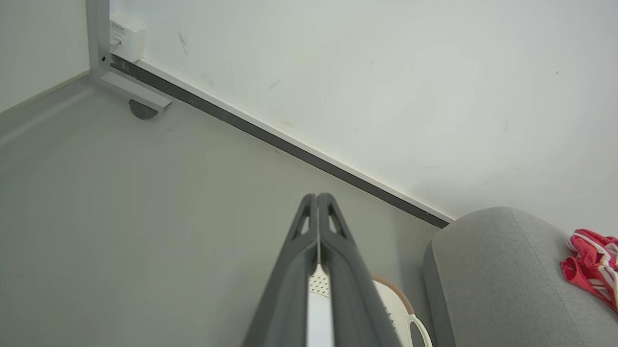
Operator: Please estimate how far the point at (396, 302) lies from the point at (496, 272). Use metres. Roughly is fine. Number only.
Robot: 0.23
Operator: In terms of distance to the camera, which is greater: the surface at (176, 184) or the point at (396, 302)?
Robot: surface at (176, 184)
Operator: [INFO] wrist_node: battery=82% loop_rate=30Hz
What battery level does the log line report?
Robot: The log line reports a battery level of 82%.
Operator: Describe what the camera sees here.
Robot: A gripper points out over a plain grey floor beside a white wall with a dark strip along its base. On the right is a rounded grey padded object with something red and white on top, and a pale object with holes and a handle sits partly hidden behind the gripper. At the upper left are a metal frame with a dark wheel or foot and a small white item by the wall.
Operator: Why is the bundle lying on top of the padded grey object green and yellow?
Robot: It isn't green and yellow; the bundle is red or pink with some white.
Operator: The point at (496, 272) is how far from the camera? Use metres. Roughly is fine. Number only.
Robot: 0.51
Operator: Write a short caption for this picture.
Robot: Gripper above a grey floor beside a white wall
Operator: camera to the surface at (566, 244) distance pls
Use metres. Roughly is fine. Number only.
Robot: 0.52
